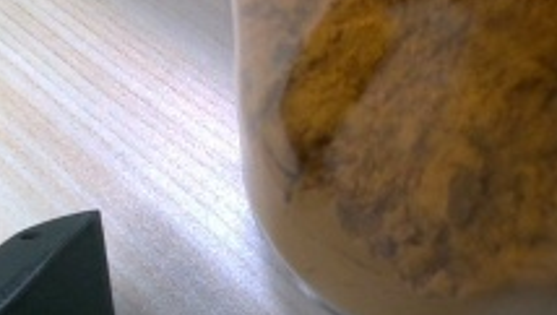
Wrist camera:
Q1. What's the camera depth reading for pixel column 516, row 141? No need to be exact.
A1. 7 centimetres

Q2. When you look at this picture and think about how far things are from the camera, which would you say is nearer, pixel column 134, row 287 or the spice jar at column 485, row 105?
A2. the spice jar at column 485, row 105

Q3. Would pixel column 389, row 55 be farther from the viewpoint than pixel column 123, row 66?
A3. no

Q4. Estimate depth: pixel column 292, row 35. No need to be exact.
A4. 7 centimetres

Q5. What's the front-to-back distance from pixel column 524, row 105 to pixel column 105, row 89, relative to the camera? No need to be exact.
A5. 9 centimetres

Q6. In three-dimensional space, how far apart are pixel column 389, row 55 and pixel column 516, row 141? No need to be exact.
A6. 2 centimetres

